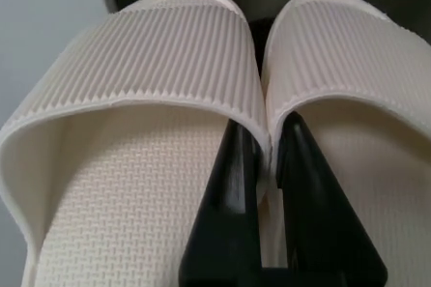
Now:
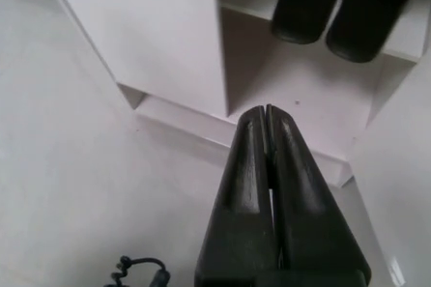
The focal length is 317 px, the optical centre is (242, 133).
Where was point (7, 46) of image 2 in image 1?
out of view
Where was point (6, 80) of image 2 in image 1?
out of view
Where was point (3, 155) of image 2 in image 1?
out of view
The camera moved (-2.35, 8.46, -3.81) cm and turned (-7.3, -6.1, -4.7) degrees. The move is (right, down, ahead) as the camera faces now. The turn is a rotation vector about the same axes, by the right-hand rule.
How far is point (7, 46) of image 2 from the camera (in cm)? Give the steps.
Match in image 1: out of view, so can't triangulate
Estimated depth ≈ 94.5 cm
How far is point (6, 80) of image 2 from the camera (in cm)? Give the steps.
Match in image 1: out of view, so can't triangulate
Estimated depth ≈ 88.9 cm
